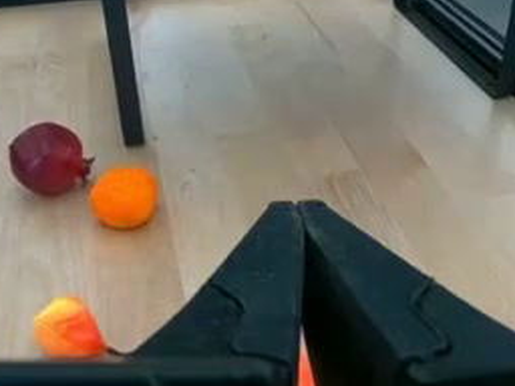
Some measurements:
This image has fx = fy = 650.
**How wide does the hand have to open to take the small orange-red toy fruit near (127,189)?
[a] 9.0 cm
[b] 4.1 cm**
b

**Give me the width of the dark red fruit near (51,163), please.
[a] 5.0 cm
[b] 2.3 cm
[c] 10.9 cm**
a

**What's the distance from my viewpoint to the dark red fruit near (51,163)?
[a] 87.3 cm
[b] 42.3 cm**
b

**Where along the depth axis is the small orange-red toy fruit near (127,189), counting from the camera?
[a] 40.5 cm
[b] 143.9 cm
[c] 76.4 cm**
a

